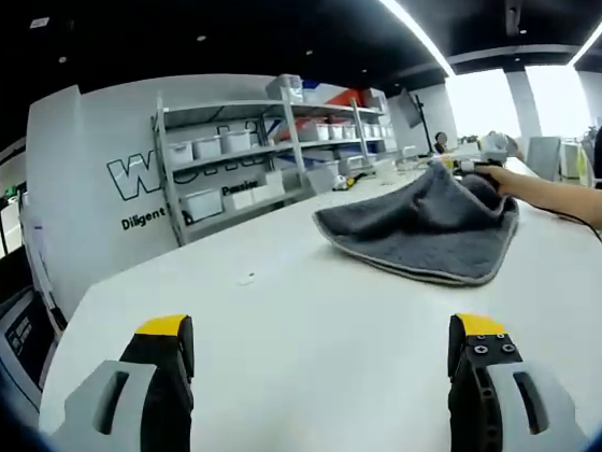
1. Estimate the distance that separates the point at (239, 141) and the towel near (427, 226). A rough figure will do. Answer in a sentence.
The point at (239, 141) and the towel near (427, 226) sit about 87 inches from each other.
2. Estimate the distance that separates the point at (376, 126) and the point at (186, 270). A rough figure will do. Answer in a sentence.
The point at (376, 126) and the point at (186, 270) sit about 166 inches from each other.
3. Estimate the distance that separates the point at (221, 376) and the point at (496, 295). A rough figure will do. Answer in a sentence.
The point at (221, 376) and the point at (496, 295) sit about 12 inches from each other.
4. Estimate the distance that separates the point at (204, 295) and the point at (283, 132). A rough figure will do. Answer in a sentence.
The point at (204, 295) and the point at (283, 132) sit about 125 inches from each other.
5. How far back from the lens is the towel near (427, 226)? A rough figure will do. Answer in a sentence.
The towel near (427, 226) lies at roughly 14 inches from the camera.
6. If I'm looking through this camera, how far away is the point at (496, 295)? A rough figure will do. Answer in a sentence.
From the lens, the point at (496, 295) is about 7 inches away.
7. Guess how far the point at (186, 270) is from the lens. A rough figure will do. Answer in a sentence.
Along the camera's viewing axis, the point at (186, 270) is 21 inches out.
